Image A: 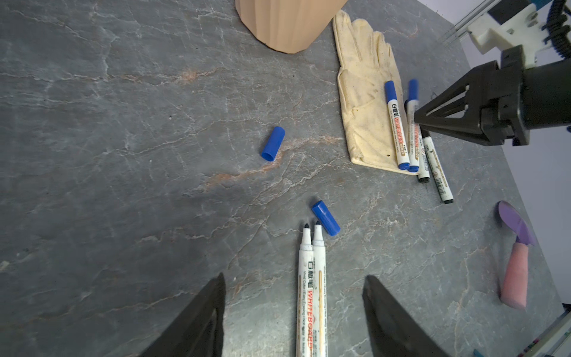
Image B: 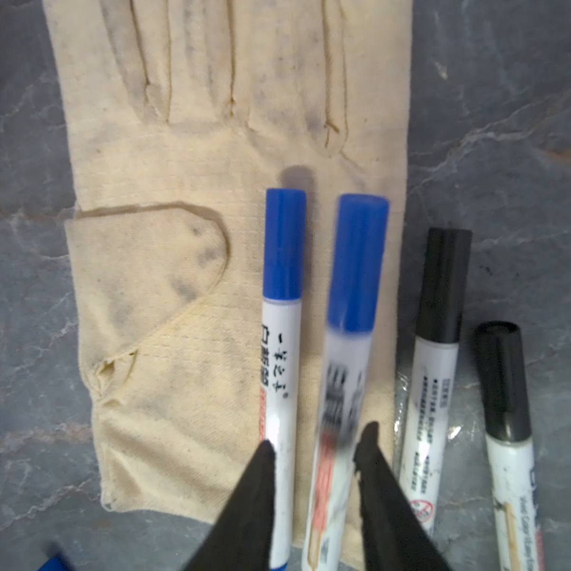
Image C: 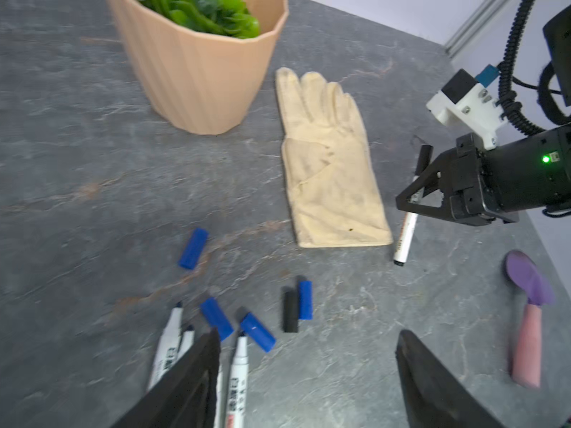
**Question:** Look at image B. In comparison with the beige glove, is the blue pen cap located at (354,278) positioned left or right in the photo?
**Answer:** Right.

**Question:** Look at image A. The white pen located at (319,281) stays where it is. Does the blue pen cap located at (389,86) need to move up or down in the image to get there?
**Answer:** Down.

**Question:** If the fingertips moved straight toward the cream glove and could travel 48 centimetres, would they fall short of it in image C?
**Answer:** Nope.

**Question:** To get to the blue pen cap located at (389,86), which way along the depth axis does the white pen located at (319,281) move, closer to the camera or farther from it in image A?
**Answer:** Farther.

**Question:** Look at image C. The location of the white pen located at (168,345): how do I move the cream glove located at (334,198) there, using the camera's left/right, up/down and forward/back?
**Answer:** Left: 14.2 centimetres, down: 11.0 centimetres and back: 11.8 centimetres.

